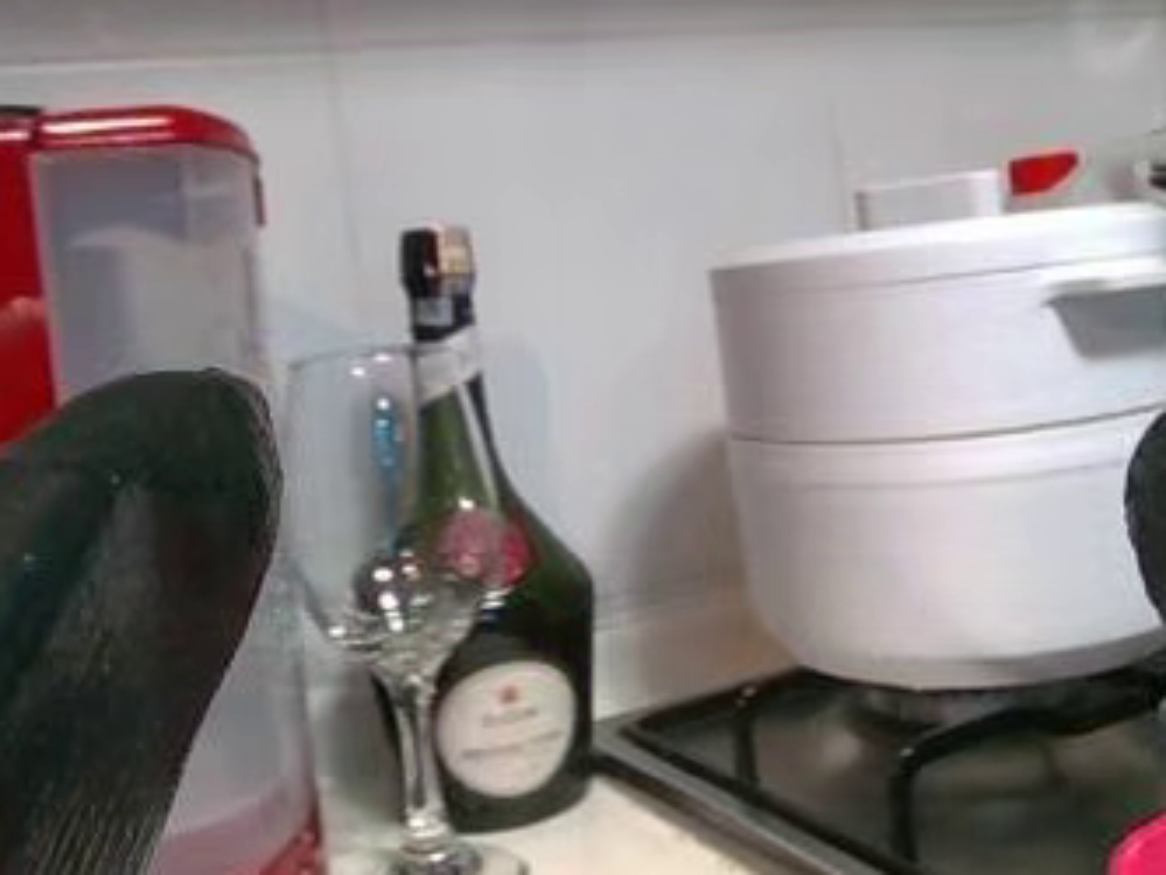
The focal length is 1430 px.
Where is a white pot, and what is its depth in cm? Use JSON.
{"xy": [961, 561], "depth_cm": 51.6}
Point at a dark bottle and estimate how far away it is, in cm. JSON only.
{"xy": [519, 677], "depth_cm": 56.4}
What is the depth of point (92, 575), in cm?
7.0
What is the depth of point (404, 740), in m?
0.516
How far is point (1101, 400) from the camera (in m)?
0.521
